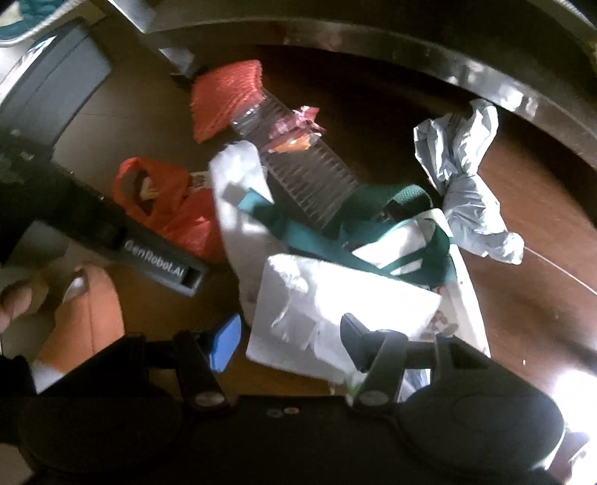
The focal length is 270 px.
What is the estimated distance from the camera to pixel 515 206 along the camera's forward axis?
0.603 ft

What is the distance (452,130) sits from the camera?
0.181 meters

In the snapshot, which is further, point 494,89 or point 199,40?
point 199,40

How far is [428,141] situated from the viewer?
182mm

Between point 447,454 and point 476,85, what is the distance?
217 mm

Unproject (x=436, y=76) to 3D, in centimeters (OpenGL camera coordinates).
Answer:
(10.8, 13.2, -15.5)

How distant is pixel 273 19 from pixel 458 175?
18.8 cm

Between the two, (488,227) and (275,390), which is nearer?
(488,227)

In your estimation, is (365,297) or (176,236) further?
(176,236)

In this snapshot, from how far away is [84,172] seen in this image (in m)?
0.325

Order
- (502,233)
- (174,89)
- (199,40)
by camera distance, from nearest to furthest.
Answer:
1. (502,233)
2. (199,40)
3. (174,89)

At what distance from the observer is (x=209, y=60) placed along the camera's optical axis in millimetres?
272

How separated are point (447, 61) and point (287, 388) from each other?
282 mm

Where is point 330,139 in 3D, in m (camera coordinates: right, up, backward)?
(0.033, 0.096, -0.221)

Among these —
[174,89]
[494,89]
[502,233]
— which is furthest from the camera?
[174,89]

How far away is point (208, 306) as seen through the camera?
9.36 inches

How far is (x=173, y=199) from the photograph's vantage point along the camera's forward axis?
25.8 cm

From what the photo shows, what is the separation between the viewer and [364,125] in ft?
0.711

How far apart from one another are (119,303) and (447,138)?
14.20 inches

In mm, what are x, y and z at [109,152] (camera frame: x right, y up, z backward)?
(-258, 142, -311)

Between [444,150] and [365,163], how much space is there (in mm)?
67

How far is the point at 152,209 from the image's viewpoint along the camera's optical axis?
10.56 inches

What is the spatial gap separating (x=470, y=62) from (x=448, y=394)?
19.1cm
